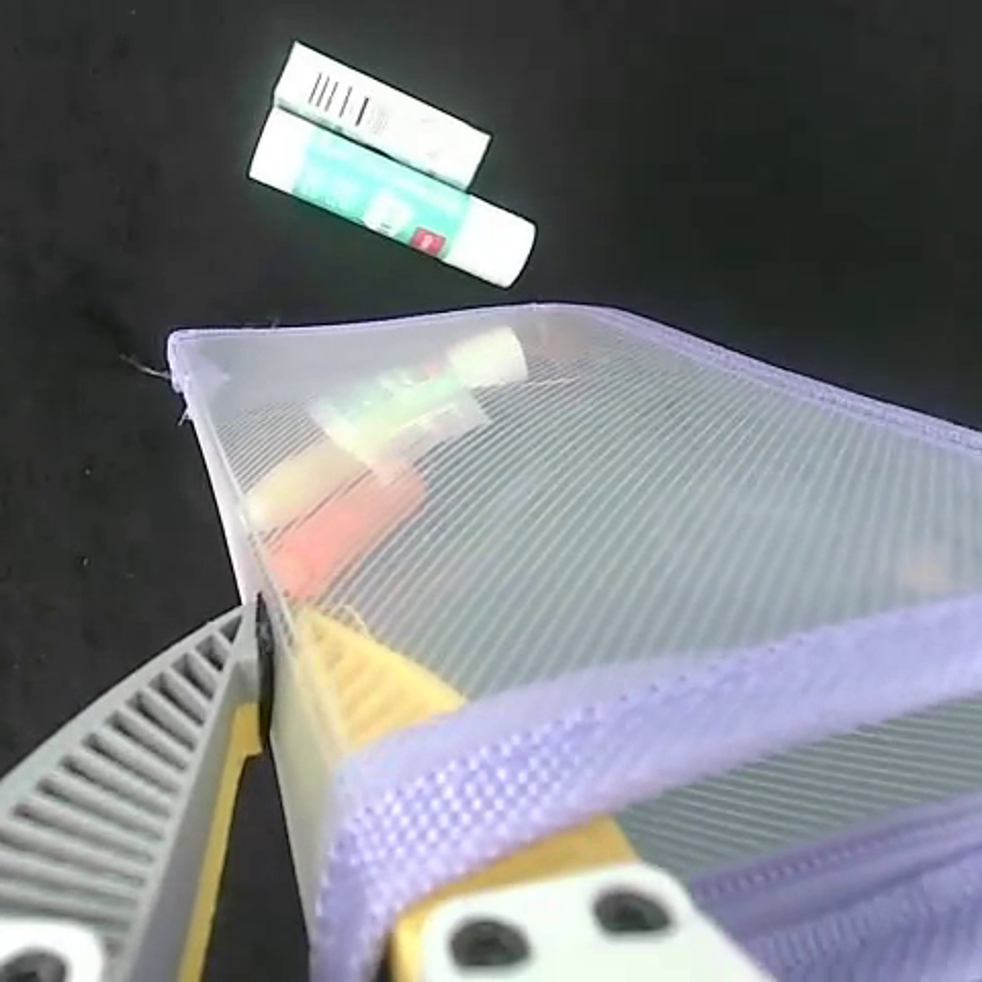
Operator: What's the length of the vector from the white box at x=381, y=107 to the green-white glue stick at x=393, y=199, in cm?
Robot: I'd say 2.7 centimeters.
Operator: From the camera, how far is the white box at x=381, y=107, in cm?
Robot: Roughly 28.2 centimeters from the viewpoint.
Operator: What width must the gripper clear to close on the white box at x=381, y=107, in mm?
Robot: I'd put it at 19 millimeters.
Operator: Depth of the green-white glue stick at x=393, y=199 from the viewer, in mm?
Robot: 287 millimeters, roughly.
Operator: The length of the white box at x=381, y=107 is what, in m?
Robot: It's about 0.065 meters long.
